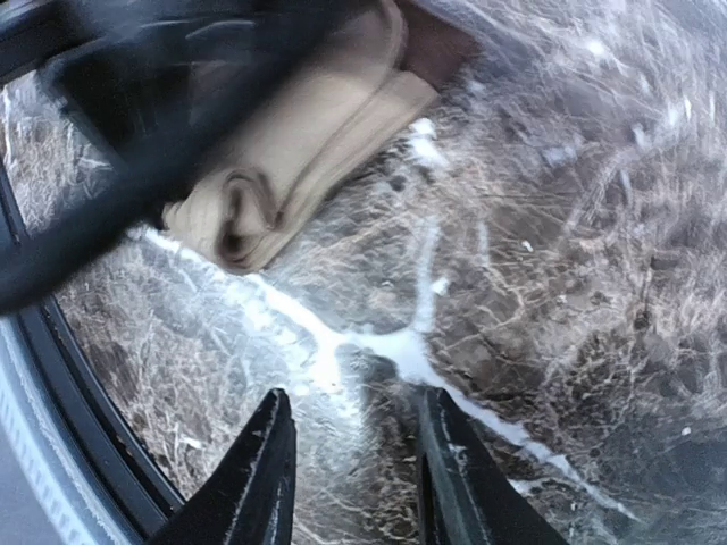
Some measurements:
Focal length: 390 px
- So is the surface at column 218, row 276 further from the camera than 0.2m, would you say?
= No
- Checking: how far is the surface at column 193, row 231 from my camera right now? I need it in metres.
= 0.125
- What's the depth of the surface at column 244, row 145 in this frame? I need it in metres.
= 0.134
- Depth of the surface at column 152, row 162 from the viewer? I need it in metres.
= 0.115
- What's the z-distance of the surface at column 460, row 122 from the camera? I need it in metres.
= 0.122
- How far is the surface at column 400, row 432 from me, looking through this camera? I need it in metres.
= 0.116
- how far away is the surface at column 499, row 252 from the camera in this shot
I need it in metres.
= 0.114
